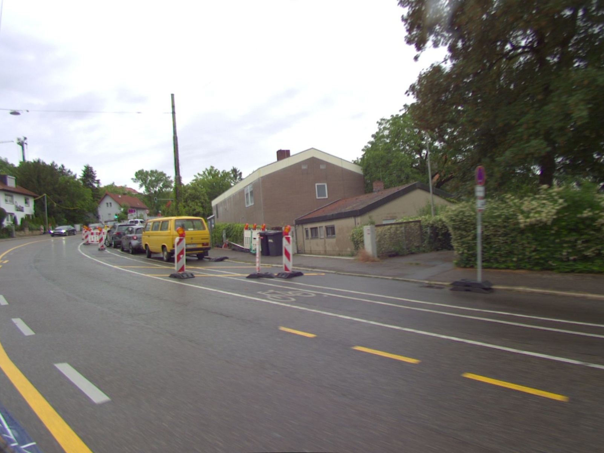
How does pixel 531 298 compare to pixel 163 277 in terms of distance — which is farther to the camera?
pixel 163 277

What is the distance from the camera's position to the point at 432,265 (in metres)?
12.3

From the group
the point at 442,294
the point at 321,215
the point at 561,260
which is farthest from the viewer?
the point at 321,215

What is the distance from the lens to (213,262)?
16.9 metres

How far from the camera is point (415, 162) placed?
39493mm

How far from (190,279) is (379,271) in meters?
5.80

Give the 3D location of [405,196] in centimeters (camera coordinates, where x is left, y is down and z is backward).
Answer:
(-736, -210, -2685)

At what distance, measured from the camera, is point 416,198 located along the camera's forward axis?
89.9ft

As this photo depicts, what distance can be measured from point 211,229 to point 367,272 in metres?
11.6

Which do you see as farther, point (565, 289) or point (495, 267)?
point (495, 267)

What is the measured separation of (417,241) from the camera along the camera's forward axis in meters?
15.7

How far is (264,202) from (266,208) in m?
0.65

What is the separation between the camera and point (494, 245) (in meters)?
10.2

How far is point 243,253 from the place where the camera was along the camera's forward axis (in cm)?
1894

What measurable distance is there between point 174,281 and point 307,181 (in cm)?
2688

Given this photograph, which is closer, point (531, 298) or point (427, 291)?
point (531, 298)

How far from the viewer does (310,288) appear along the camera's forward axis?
984 cm

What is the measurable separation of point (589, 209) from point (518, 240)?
163 centimetres

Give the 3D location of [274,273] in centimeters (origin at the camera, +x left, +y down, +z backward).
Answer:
(95, 155, -1286)

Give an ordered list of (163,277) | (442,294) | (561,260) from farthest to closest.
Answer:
(163,277), (561,260), (442,294)

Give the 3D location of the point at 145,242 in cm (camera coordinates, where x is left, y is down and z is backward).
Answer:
(756, 75, -1808)

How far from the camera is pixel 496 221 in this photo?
10.0 m

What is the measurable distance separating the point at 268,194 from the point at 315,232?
6.09 m
